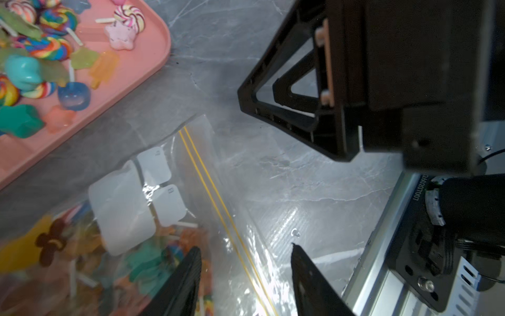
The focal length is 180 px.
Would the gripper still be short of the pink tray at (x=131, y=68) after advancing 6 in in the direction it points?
no

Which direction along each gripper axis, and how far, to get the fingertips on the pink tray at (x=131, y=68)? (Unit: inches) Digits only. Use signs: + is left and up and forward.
+4.2, +3.2, +4.6

